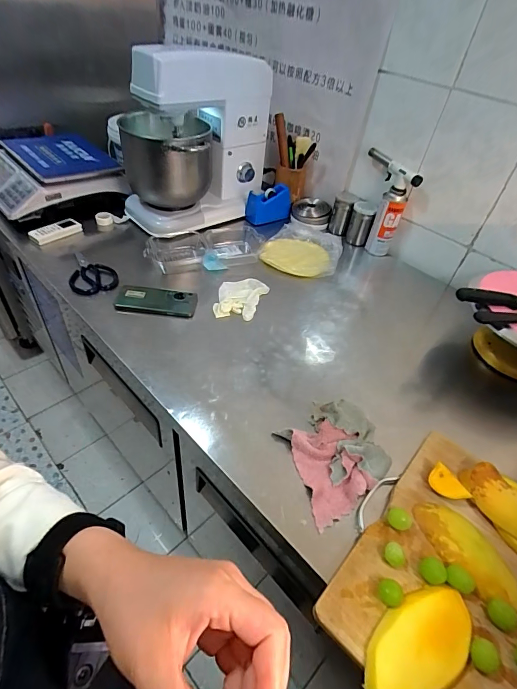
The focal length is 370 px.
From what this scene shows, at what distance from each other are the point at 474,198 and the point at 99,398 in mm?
1377

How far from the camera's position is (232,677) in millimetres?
211

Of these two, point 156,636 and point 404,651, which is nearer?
point 156,636

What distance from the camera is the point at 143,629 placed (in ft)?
0.65

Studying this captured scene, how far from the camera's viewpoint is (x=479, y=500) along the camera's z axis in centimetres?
53.2

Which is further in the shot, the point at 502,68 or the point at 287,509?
the point at 502,68

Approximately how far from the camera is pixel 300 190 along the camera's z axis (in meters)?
1.16

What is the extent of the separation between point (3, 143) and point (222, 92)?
24.89 inches

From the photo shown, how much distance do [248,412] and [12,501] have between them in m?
0.40

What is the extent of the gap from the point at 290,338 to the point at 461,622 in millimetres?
509

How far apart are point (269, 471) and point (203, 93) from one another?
826 millimetres

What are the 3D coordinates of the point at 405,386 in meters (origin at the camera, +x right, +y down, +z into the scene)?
(0.357, 0.103, 0.910)

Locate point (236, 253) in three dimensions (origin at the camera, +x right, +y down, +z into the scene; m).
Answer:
(-0.058, -0.245, 1.008)

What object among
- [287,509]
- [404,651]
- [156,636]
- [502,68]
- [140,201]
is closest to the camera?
[156,636]

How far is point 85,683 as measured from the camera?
0.24m

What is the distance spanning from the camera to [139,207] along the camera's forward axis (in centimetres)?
101.0

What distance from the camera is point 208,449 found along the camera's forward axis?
59.1 centimetres

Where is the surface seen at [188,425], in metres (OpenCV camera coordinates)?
(-0.114, 0.132, 0.607)

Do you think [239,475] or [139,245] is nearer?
[239,475]

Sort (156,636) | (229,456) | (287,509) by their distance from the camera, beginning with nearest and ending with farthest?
1. (156,636)
2. (287,509)
3. (229,456)

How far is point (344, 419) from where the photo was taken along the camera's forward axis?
24.31 inches

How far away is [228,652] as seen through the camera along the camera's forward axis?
0.719 ft

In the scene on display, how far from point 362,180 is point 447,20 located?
36.9 cm
